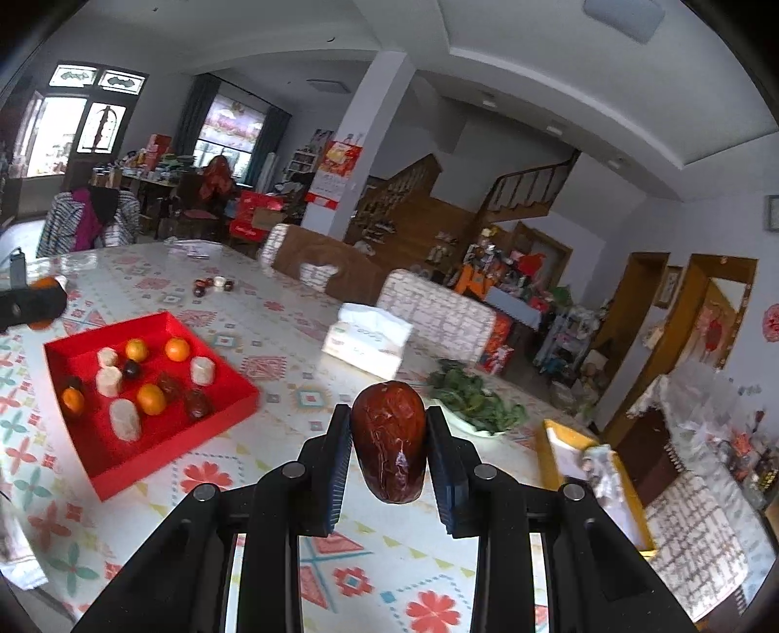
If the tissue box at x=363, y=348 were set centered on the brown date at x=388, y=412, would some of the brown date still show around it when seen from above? no
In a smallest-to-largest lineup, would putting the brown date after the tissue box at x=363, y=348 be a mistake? yes
